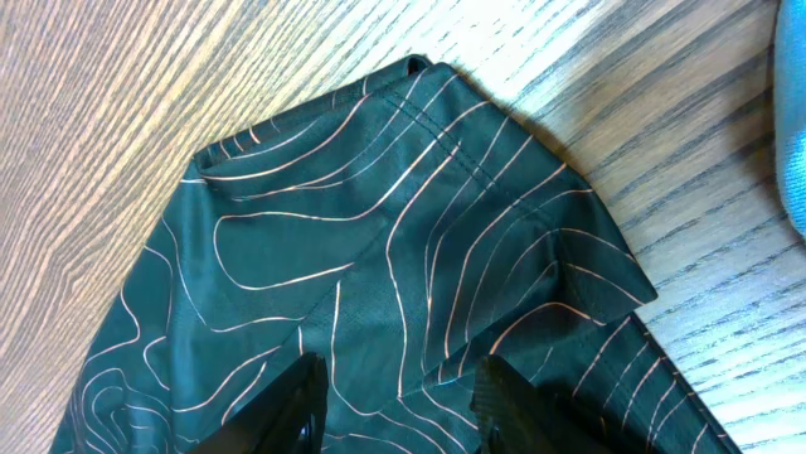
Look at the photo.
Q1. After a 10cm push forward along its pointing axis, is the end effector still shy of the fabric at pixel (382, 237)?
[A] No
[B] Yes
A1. A

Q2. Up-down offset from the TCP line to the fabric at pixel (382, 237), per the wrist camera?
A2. up by 0.5cm

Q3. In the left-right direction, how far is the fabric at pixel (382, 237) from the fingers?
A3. left by 0.6cm

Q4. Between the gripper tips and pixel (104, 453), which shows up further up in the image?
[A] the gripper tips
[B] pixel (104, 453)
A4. A

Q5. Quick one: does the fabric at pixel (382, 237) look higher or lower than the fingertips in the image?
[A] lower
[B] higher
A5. B

